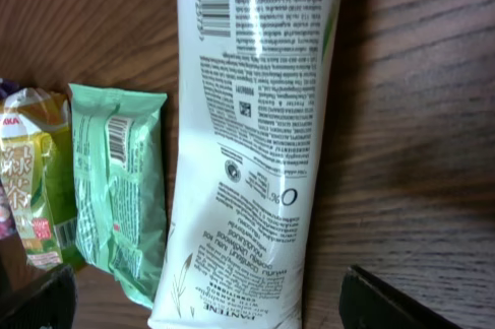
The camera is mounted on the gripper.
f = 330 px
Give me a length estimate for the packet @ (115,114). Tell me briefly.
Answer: At its longest, the packet @ (115,114) measures roughly 117 millimeters.
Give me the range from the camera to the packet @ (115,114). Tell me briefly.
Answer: The depth of the packet @ (115,114) is 183 millimeters.
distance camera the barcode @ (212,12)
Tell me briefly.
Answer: The barcode @ (212,12) sits 88 millimeters from the camera.
